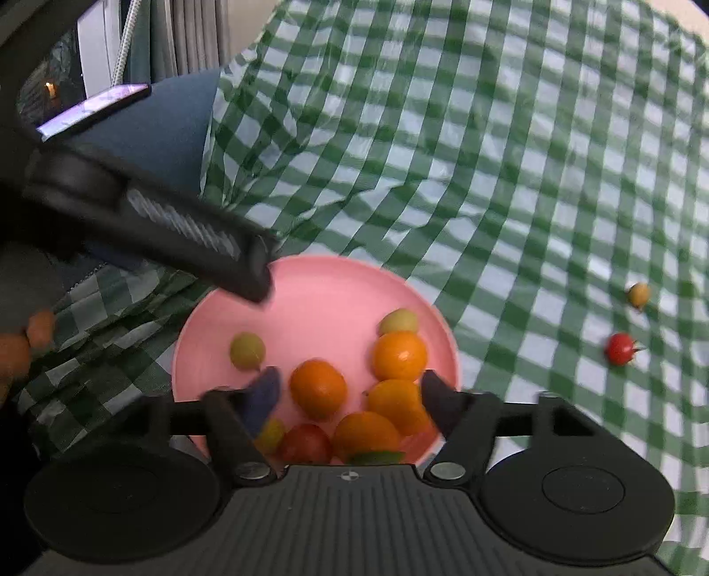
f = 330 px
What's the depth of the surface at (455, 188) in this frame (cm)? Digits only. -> 41.3
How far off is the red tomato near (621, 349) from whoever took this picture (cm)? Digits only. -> 23.1
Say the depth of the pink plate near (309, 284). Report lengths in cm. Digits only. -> 27.7
